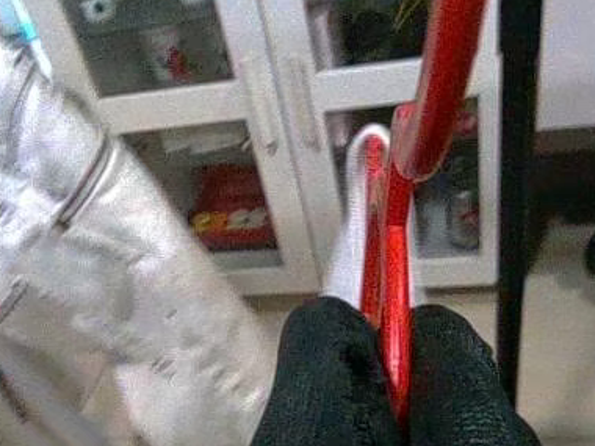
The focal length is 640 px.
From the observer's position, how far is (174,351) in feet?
1.398

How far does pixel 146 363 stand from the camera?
0.453 meters

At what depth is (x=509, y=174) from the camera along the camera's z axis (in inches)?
18.05

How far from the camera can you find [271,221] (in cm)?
118.3

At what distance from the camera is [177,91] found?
40.49 inches

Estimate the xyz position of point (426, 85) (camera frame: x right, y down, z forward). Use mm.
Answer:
(14, -15, 67)

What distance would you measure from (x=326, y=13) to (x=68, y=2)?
39.9cm

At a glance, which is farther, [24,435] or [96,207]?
[24,435]

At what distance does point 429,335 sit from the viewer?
8.0 cm

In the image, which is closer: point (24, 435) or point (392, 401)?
point (392, 401)

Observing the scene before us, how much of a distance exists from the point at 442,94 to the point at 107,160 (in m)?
0.327

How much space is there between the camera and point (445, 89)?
65mm

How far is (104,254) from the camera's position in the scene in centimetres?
39.0

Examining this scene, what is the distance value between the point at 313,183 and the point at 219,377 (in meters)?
0.682

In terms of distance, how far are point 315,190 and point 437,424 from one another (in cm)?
102.4

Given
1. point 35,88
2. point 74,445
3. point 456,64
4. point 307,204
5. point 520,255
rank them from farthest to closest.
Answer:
point 307,204
point 74,445
point 520,255
point 35,88
point 456,64

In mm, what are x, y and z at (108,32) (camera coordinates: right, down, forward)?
(-309, -311, 1062)
